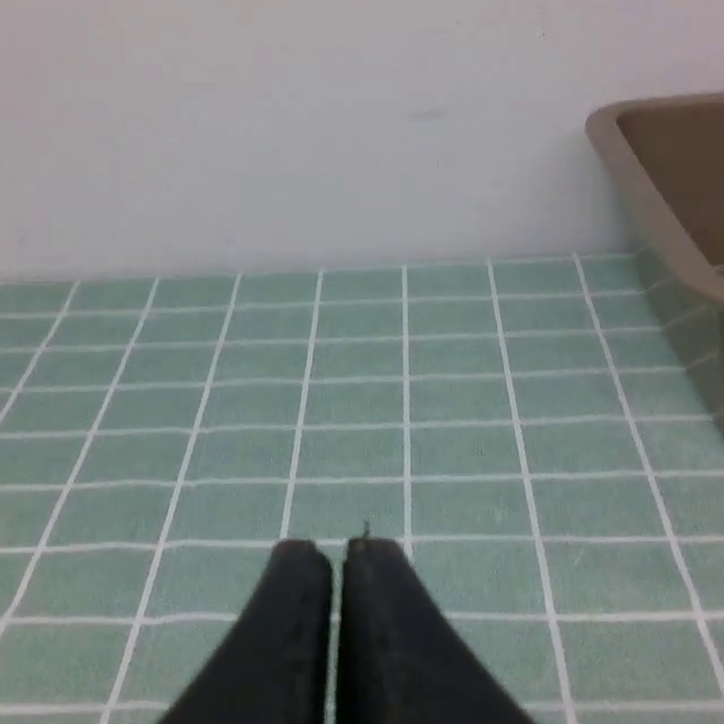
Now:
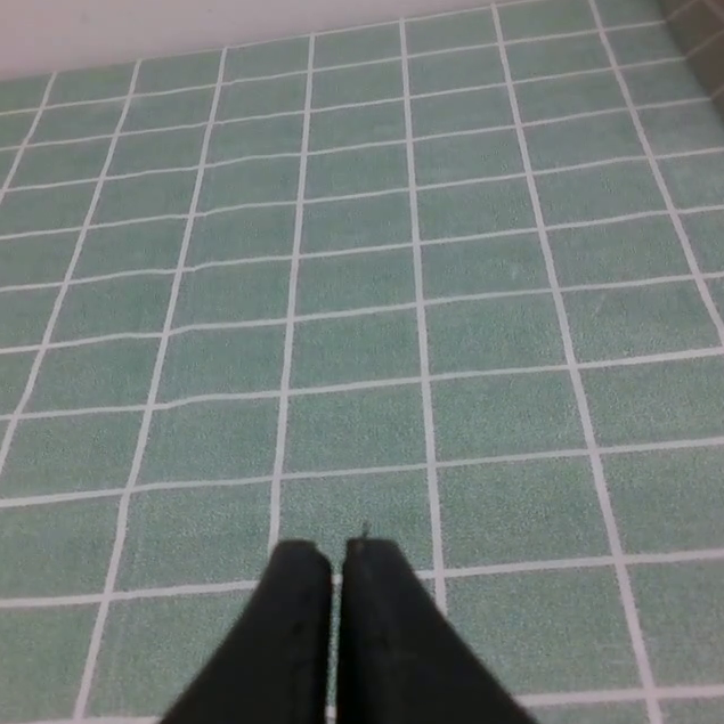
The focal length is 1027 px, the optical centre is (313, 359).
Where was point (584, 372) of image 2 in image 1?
[562, 624]
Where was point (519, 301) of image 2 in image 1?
[502, 546]
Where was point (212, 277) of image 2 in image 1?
[210, 494]
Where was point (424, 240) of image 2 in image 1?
[415, 476]
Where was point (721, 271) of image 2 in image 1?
[693, 536]
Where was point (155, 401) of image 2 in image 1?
[145, 616]
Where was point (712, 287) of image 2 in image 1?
[684, 551]
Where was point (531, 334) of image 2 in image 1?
[513, 580]
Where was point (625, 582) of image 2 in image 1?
out of view
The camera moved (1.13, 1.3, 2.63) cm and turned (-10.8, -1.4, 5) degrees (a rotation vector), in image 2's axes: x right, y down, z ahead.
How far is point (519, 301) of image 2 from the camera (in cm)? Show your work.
Match in image 1: (502, 546)
Lens distortion: small
Without the rotation = (502, 546) rotated by (10.8, 1.4, -5) degrees = (532, 333)
Shift in y = 333 - 301 = 32 px
Pixels from centre = 333 - 359 = -26 px
Depth = (focal length * move down - pixels from centre * move ahead) / shift = (1027 * 1.3 - (-26) * 2.63) / 32 = (1335.1 - (-68.38)) / 32 = 1403.48 / 32 = 43.9 cm
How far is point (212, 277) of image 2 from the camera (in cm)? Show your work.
Match in image 1: (210, 494)
Lens distortion: small
Without the rotation = (210, 494) rotated by (10.8, 1.4, -5) degrees = (240, 307)
Shift in y = 307 - 277 = 30 px
Pixels from centre = 307 - 359 = -52 px
Depth = (focal length * move down - pixels from centre * move ahead) / shift = (1027 * 1.3 - (-52) * 2.63) / 30 = (1335.1 - (-136.76)) / 30 = 1471.86 / 30 = 49.1 cm
